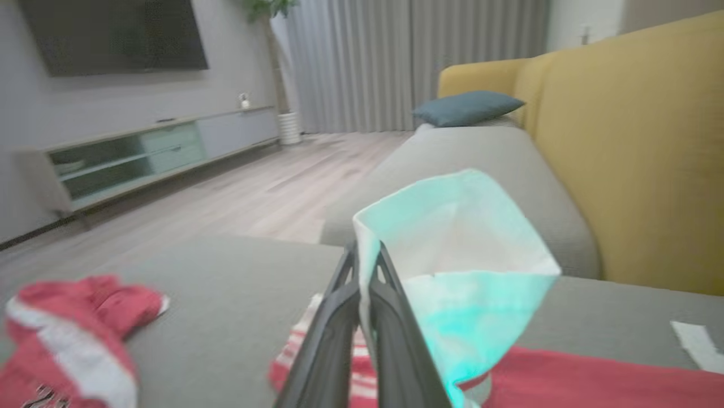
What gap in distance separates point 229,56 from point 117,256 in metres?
2.431

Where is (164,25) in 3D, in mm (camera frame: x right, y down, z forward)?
(-1579, -1606, 2142)

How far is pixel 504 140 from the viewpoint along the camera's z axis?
1.077 m

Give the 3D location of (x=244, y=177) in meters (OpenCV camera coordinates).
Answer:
(-0.994, -0.420, 2.344)

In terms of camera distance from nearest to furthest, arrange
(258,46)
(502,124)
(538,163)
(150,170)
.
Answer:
(538,163) → (502,124) → (150,170) → (258,46)

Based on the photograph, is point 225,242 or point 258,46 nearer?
point 225,242

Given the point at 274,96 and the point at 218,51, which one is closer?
the point at 218,51

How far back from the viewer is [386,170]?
2.815ft

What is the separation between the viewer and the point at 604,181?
0.517 m

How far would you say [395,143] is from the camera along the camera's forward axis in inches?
115.87

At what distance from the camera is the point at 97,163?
1.742 metres

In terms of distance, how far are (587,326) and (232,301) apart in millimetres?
387

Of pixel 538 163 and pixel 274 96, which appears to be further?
pixel 274 96

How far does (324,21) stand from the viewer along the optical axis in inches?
135.04

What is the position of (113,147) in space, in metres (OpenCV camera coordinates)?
(-1.671, -0.538, 1.824)

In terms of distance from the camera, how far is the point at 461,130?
130.4cm

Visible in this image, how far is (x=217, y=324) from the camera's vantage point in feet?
1.019

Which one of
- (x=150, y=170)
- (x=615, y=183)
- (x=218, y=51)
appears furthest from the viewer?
(x=218, y=51)

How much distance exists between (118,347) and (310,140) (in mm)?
3671

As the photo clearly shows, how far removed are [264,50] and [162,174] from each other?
2135mm

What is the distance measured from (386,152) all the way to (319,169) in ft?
2.264

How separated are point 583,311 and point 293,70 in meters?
4.386

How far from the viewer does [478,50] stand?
2.984 metres
